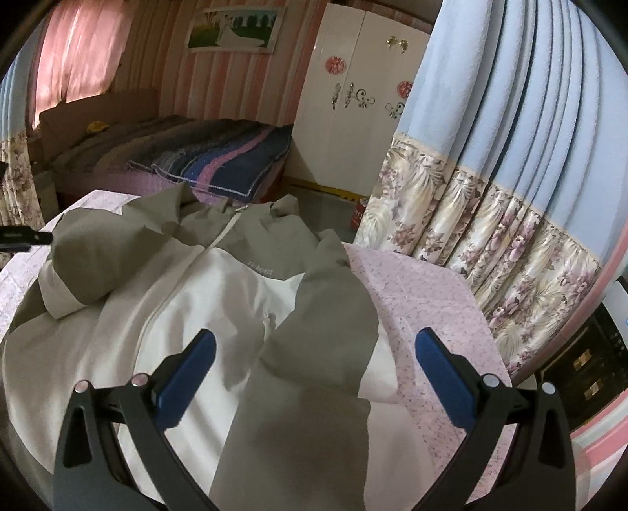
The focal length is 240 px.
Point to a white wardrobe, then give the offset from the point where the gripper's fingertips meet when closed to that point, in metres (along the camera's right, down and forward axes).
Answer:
[361, 106], offset (0.473, -1.575, 1.938)

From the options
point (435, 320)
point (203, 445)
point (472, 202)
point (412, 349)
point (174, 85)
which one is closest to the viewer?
point (203, 445)

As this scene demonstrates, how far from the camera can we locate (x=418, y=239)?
1.666 ft

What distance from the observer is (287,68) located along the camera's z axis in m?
2.264

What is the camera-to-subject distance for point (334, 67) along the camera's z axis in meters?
1.840

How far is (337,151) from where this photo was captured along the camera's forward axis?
2385 millimetres

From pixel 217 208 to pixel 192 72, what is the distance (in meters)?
3.309

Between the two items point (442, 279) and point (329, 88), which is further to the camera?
point (329, 88)

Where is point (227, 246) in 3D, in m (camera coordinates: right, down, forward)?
(-0.146, -0.020, 0.388)

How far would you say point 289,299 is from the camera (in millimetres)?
345

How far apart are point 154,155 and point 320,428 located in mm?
1677

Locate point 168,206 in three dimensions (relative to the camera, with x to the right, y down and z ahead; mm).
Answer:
(-258, -91, 366)

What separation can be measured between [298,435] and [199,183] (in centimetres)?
133.0

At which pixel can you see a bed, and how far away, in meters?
[204, 153], 1.356 meters

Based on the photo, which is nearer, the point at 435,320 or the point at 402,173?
the point at 435,320

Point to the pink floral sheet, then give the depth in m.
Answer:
(428,298), 0.411 m

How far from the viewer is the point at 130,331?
202 millimetres

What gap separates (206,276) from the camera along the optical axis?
293mm

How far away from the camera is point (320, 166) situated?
2.498 meters
